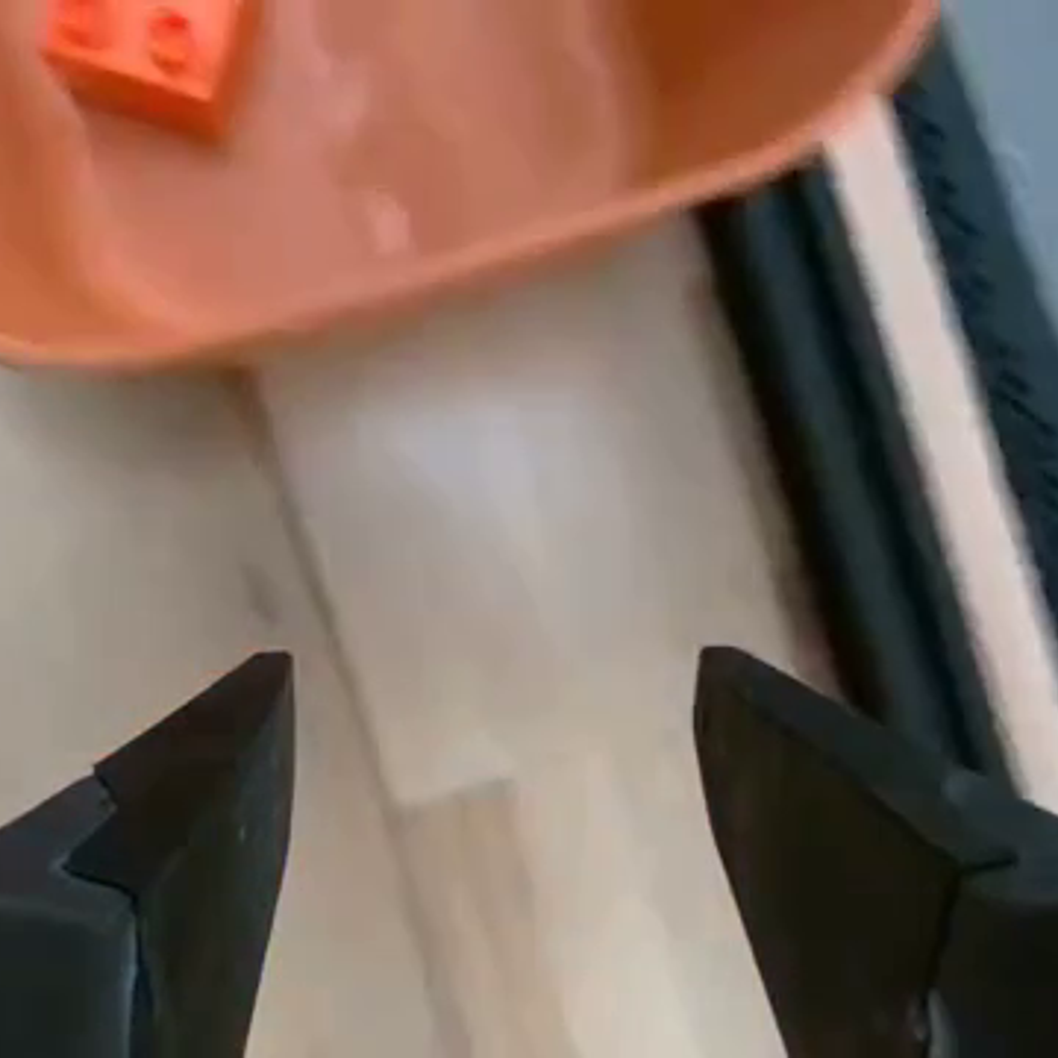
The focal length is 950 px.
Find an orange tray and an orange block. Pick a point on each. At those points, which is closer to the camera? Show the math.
Orange tray: pixel (465, 133), depth: about 19.0 cm
Orange block: pixel (145, 57), depth: about 16.9 cm
Depths: 16.9 < 19.0
Closer: orange block
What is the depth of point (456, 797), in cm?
19.4
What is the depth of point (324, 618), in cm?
19.3
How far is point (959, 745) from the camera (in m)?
0.184
